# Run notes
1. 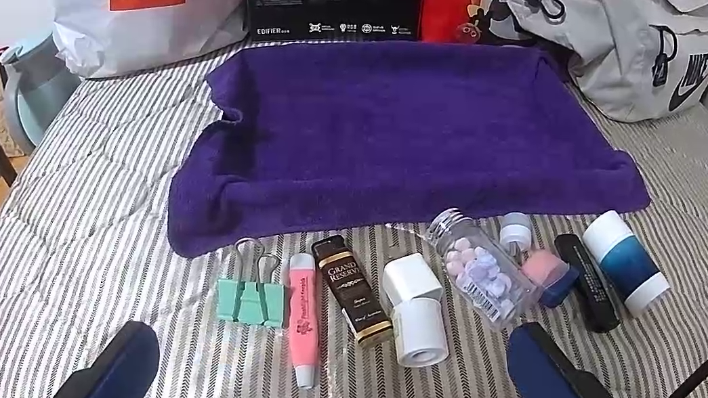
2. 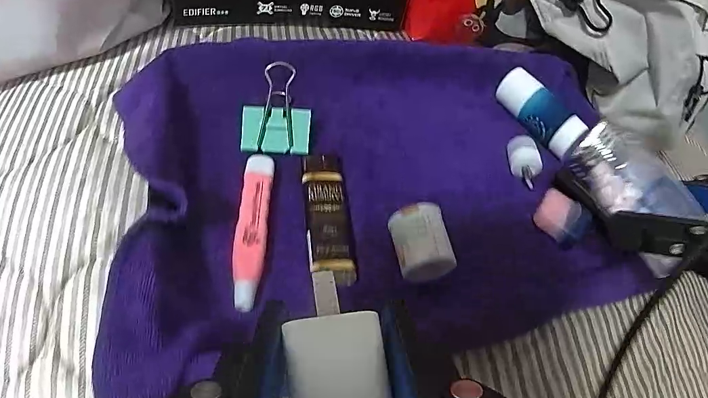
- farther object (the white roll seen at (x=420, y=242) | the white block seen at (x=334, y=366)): The white roll.
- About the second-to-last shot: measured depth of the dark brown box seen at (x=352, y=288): 250 mm.
